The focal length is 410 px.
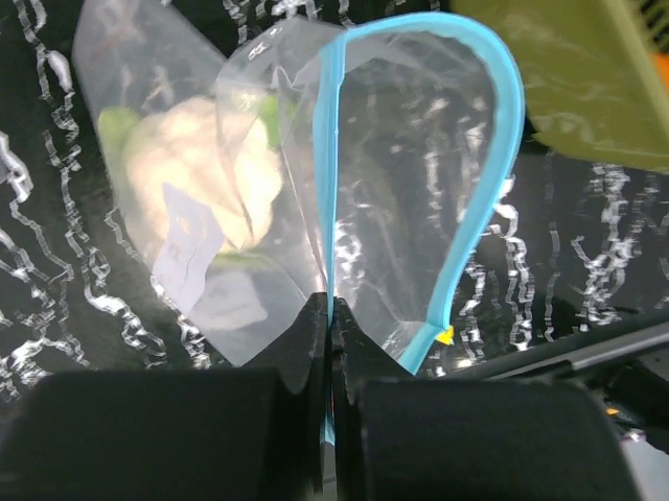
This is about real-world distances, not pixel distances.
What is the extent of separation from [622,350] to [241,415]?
61.4 cm

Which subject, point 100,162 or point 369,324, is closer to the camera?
point 100,162

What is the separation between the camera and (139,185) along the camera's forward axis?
0.328 meters

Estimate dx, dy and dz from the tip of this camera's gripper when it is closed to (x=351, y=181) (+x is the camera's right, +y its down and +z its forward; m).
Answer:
(0.016, -0.086, 0.223)

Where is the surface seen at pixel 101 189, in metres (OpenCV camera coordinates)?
(-0.190, -0.053, 0.327)

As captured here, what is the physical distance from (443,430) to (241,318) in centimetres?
35.9

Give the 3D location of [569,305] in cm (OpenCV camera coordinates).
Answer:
(27.3, 6.0, 47.3)

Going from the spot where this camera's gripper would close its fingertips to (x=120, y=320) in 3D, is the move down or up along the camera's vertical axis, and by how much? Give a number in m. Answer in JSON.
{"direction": "down", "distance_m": 0.040}

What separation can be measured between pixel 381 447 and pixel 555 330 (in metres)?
0.520

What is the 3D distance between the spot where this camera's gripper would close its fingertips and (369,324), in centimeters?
27.5

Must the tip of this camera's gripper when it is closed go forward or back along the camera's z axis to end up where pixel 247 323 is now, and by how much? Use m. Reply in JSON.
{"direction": "forward", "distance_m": 0.228}

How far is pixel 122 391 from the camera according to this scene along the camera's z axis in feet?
0.111

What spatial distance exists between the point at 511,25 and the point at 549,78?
0.159ft

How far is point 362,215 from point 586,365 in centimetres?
35.6

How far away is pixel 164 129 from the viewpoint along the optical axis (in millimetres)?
322

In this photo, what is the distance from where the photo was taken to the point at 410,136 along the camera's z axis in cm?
37.4

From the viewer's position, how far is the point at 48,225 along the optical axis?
1.069 ft

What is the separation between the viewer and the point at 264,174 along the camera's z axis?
1.103 ft

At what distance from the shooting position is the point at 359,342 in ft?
0.331

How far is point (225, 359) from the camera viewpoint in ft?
1.290

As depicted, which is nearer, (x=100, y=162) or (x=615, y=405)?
(x=100, y=162)

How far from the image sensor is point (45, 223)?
0.325 m

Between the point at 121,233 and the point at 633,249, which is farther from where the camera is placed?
the point at 633,249

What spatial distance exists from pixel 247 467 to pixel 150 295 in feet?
1.198

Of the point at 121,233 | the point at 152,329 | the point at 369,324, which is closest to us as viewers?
the point at 121,233

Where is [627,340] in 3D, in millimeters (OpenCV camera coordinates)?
(372, 110, 514)

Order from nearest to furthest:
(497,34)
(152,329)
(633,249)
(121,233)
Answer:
(497,34), (121,233), (152,329), (633,249)
